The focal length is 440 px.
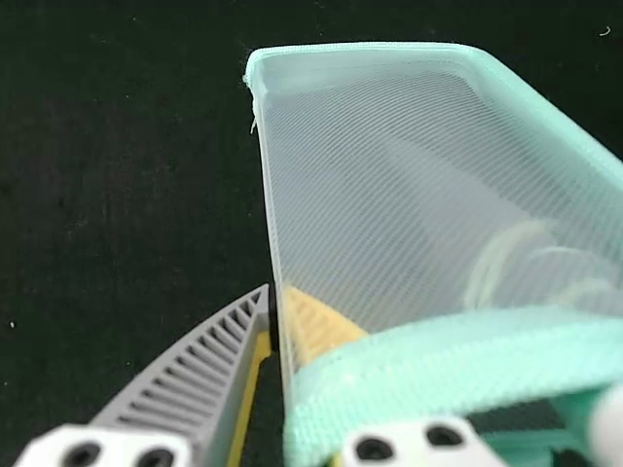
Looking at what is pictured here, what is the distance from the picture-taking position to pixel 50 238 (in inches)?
8.23

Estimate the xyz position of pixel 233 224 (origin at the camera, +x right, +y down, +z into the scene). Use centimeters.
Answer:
(-3.2, -0.2, 20.9)

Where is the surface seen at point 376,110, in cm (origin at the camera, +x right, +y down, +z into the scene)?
(3.4, -5.3, 19.9)

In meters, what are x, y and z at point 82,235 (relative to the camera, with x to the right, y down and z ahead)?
(-0.102, 0.004, 0.208)

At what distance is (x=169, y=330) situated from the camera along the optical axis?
202mm

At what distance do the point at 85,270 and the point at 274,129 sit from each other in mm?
108

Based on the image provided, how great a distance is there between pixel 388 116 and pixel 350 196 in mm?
47

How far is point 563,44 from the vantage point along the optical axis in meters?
0.221

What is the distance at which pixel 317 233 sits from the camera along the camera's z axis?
171 mm

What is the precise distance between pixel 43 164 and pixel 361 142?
0.152m

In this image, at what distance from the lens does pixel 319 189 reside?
0.178m

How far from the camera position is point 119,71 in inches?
8.56

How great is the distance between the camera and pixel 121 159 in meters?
0.213

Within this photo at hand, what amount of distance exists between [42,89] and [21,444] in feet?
0.551

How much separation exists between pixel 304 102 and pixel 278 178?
41 millimetres

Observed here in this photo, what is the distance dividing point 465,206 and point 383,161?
3.8 centimetres

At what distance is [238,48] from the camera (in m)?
0.220

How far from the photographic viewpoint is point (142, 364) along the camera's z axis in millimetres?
201
